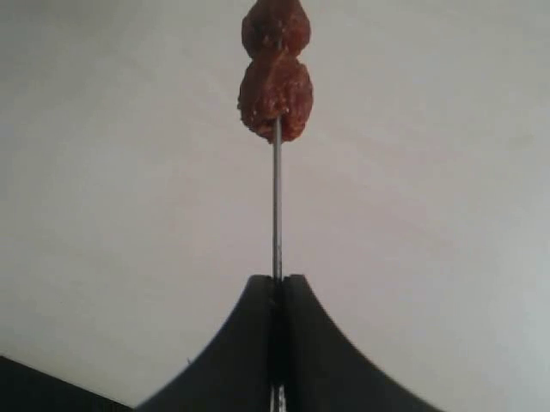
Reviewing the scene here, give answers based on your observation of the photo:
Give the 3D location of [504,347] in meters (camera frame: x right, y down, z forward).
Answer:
(0.138, 0.095, 0.255)

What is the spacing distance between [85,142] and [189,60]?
0.07 meters

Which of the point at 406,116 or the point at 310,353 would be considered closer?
the point at 310,353

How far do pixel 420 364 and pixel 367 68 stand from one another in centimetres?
17.6

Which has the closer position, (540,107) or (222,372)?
(222,372)

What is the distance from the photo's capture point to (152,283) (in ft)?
0.81

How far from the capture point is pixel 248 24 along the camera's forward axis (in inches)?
4.65

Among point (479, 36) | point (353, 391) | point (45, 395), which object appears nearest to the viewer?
point (353, 391)

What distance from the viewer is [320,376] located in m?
0.07

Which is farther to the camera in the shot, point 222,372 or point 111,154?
point 111,154

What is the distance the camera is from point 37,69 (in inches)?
9.05

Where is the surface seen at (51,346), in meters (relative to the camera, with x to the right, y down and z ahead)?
(-0.130, 0.093, 0.252)

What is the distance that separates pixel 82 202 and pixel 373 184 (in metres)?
0.16

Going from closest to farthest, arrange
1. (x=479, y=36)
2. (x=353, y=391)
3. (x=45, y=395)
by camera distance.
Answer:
(x=353, y=391), (x=479, y=36), (x=45, y=395)

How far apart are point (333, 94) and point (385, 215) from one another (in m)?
0.07

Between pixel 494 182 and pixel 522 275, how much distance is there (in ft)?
0.19

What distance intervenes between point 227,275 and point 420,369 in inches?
5.08

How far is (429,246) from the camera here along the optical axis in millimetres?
246

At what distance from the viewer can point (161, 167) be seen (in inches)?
9.35

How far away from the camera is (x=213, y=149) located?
0.24 metres

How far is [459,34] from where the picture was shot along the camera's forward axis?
22.9 centimetres

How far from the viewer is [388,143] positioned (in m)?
0.24

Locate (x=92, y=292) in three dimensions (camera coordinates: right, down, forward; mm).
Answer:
(-105, 60, 247)
